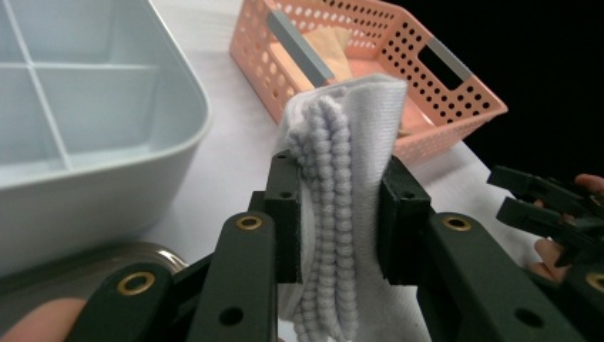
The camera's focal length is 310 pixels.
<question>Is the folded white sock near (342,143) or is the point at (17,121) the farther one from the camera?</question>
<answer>The point at (17,121)</answer>
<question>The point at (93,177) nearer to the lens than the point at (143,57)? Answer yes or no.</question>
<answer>Yes</answer>
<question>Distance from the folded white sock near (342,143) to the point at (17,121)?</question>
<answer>0.175 metres</answer>
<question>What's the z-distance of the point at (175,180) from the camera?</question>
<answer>0.152 metres</answer>
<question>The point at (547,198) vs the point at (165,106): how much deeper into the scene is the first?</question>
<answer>0.135 metres</answer>
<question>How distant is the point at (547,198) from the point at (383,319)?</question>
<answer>0.326 metres</answer>
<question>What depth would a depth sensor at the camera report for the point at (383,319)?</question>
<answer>0.089 metres</answer>
